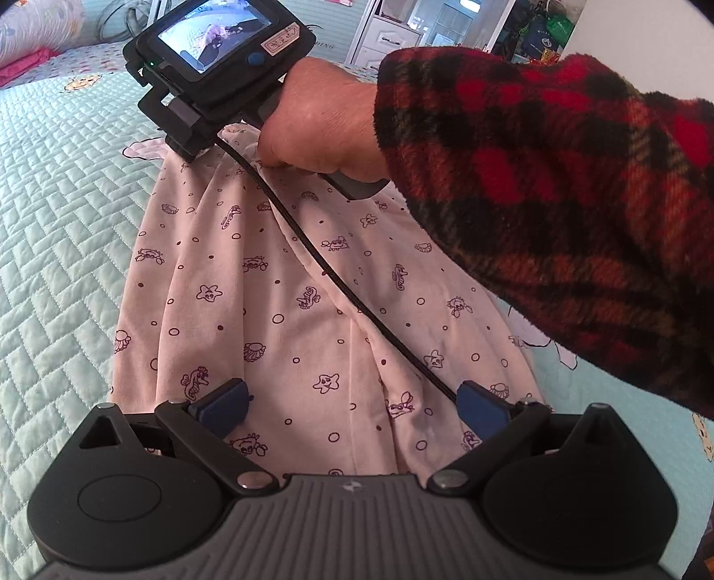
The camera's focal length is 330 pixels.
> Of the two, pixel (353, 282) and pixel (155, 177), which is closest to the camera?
Pixel (353, 282)
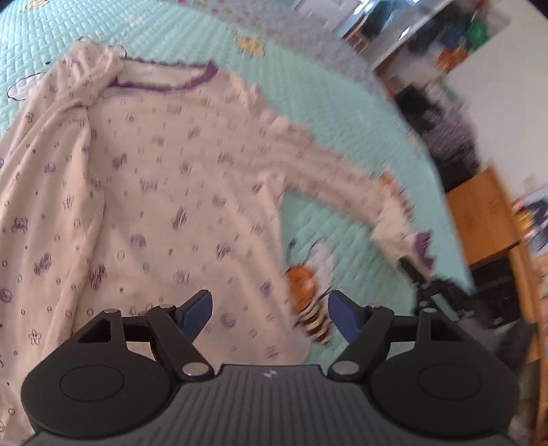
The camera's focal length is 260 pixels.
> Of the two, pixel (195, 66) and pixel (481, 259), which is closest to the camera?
Pixel (195, 66)
